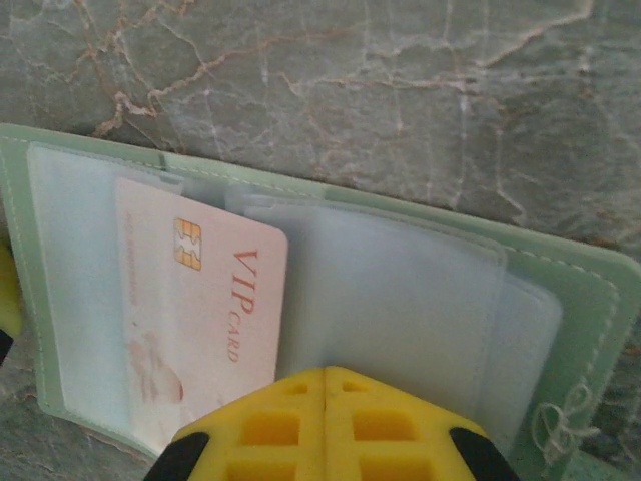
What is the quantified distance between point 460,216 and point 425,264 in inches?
0.47

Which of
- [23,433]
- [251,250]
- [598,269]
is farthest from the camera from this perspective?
[23,433]

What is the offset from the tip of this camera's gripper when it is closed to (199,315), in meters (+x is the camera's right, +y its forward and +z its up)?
(-0.034, 0.013, 0.014)

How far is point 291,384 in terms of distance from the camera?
81mm

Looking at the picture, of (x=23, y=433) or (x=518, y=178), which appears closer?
(x=518, y=178)

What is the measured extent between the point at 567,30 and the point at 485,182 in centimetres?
2.7

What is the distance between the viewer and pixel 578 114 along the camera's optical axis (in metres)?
0.064

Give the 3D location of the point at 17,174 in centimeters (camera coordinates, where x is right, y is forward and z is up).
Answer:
(-9.8, 12.3, 2.0)

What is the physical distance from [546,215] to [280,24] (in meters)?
0.064

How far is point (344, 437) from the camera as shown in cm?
6.2

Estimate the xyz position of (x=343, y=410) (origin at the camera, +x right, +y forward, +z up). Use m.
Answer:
(0.003, 0.070, -0.031)

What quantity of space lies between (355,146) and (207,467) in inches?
2.44

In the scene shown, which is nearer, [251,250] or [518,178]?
[518,178]

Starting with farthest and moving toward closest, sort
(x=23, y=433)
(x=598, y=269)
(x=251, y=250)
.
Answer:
1. (x=23, y=433)
2. (x=251, y=250)
3. (x=598, y=269)

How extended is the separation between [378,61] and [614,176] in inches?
1.80

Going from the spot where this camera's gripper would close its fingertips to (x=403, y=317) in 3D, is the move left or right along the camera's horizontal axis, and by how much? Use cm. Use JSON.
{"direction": "right", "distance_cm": 1.7}

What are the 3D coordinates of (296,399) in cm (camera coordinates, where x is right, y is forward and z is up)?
(-0.5, 7.4, -3.1)

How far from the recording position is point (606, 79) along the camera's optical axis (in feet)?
0.201

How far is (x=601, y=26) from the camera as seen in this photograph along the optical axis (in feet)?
0.197

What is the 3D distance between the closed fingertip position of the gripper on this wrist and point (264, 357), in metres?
0.018

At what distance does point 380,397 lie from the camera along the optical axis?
0.074 metres

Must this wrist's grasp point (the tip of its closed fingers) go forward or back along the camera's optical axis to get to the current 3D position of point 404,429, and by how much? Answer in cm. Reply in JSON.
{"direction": "back", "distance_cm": 2.2}

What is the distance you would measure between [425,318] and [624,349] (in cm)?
3.5

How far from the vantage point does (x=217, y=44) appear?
88mm

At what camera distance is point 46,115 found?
0.386ft

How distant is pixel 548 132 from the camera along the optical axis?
0.218ft

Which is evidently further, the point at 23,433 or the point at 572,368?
the point at 23,433
